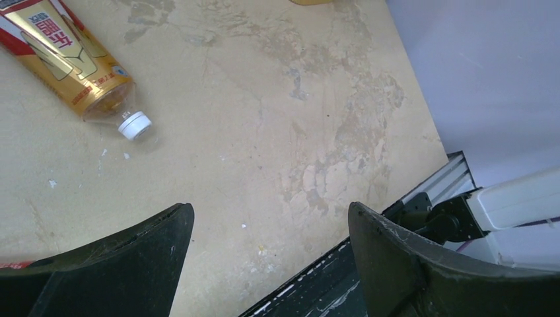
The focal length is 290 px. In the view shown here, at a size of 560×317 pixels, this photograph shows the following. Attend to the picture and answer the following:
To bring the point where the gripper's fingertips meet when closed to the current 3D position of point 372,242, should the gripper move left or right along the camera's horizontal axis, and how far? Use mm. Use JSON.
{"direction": "right", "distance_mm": 41}

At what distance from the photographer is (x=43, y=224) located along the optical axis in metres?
0.272

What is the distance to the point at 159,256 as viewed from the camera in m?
0.107

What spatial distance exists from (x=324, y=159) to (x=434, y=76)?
1.347 ft

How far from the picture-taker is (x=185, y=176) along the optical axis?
13.76 inches

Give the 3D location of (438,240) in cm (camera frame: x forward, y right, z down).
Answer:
(42.8, 23.4, 12.0)

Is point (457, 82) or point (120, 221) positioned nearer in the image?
point (120, 221)

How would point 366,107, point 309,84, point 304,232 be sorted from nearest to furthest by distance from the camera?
point 304,232
point 309,84
point 366,107

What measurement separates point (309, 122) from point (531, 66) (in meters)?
0.451

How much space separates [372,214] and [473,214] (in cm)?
36.0

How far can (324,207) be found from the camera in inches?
17.74

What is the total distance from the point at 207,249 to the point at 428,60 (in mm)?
647

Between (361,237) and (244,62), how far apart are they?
0.362 m

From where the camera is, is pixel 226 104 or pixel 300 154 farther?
pixel 300 154

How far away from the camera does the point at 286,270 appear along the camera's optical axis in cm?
39.6

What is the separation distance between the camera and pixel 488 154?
0.646 m

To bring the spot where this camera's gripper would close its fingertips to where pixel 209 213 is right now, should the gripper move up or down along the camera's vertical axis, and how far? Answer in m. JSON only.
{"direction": "down", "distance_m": 0.042}

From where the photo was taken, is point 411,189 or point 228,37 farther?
point 411,189

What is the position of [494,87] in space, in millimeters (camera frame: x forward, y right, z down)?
(593, 443, -156)

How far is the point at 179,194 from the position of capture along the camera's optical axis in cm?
34.2

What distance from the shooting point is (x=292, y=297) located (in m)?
0.390

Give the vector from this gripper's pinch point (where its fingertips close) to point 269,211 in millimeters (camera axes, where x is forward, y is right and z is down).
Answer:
(251, -14, 46)

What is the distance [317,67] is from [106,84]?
0.338m

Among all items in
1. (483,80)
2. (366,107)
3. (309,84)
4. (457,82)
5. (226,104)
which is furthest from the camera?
(457,82)

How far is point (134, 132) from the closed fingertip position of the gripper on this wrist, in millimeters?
210

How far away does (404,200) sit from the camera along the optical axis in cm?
55.1

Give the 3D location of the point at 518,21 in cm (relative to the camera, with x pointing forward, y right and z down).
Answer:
(52.8, 44.1, -26.3)
